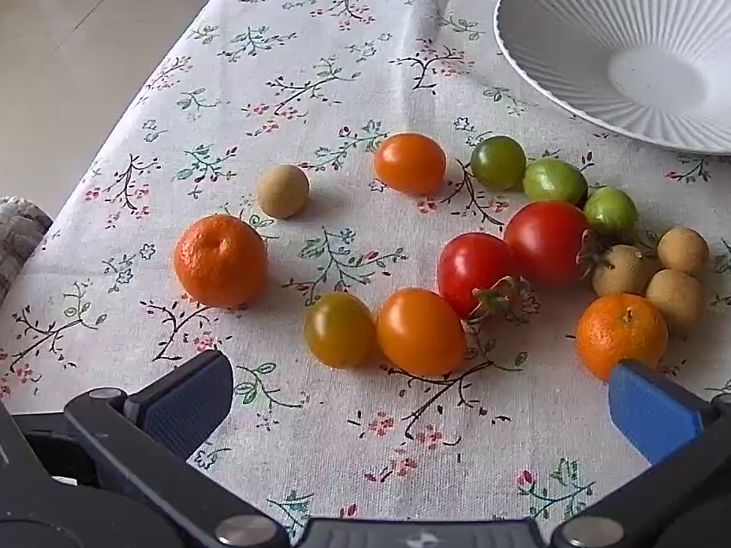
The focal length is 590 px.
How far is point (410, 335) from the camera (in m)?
0.221
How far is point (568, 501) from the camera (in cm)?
19.7
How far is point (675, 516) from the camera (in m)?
0.063
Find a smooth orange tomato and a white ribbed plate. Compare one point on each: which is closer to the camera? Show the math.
Smooth orange tomato: pixel (419, 327), depth ≈ 22.1 cm
White ribbed plate: pixel (664, 54), depth ≈ 35.9 cm
Comparison: 22.1 < 35.9
Closer: smooth orange tomato
